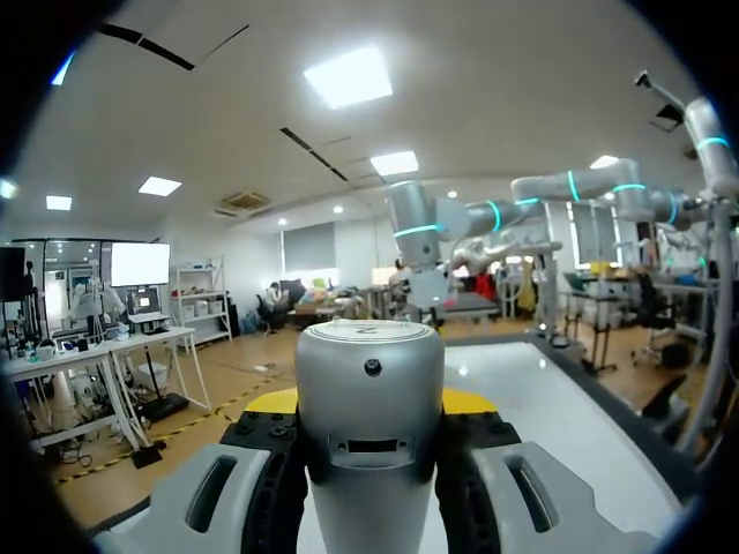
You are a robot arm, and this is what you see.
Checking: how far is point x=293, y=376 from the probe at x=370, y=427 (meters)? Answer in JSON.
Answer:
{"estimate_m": 2.72}
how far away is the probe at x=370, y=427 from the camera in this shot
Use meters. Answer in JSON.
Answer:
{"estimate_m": 0.07}
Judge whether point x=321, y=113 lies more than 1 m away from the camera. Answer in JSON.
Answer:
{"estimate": true}
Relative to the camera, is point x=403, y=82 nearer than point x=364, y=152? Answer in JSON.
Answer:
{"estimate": true}
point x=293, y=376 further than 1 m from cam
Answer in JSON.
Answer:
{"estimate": true}
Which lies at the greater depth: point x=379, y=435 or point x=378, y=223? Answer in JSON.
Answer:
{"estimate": "point x=378, y=223"}
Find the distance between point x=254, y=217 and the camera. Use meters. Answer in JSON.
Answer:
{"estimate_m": 4.63}
